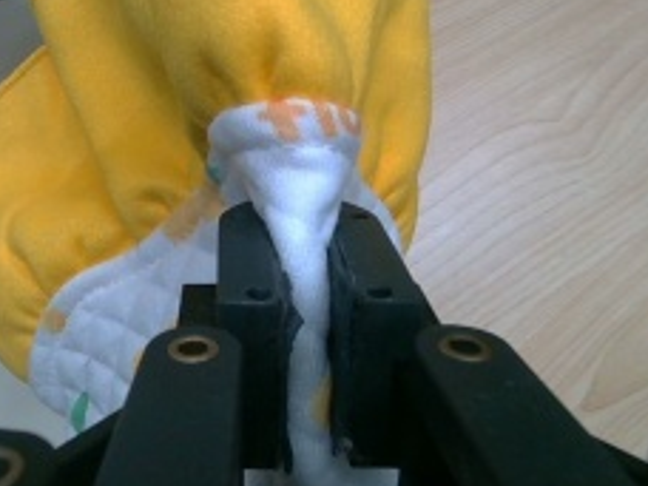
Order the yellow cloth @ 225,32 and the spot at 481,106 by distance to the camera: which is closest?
yellow cloth @ 225,32
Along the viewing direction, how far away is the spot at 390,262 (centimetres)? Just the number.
9
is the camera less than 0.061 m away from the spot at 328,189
no
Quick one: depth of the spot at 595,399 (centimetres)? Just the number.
32
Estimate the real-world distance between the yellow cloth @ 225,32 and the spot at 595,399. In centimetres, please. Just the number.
28
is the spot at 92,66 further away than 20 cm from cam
no
